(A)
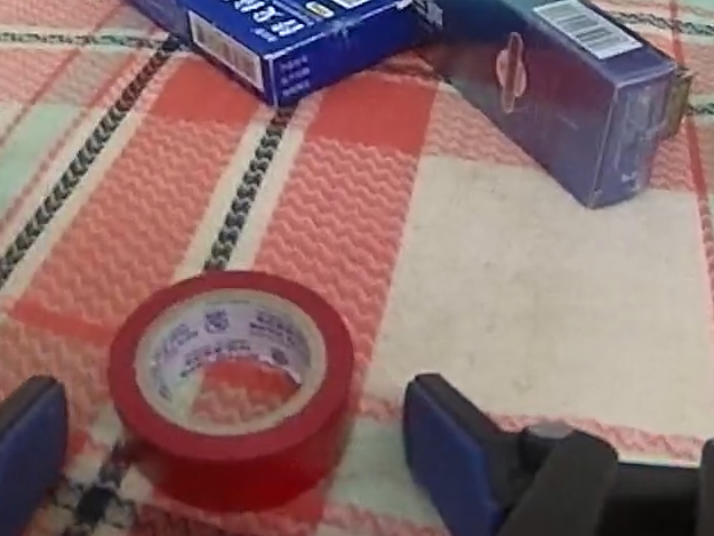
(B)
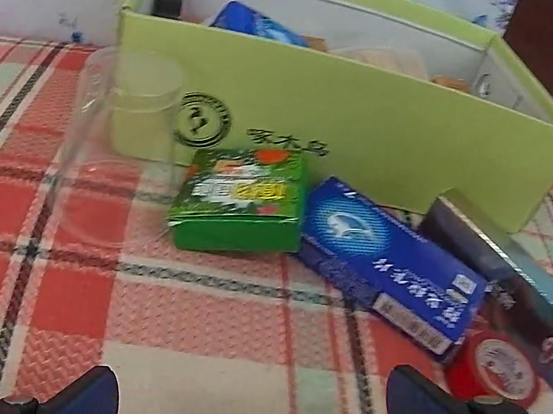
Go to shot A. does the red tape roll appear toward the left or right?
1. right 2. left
2
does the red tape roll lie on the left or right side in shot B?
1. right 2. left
1
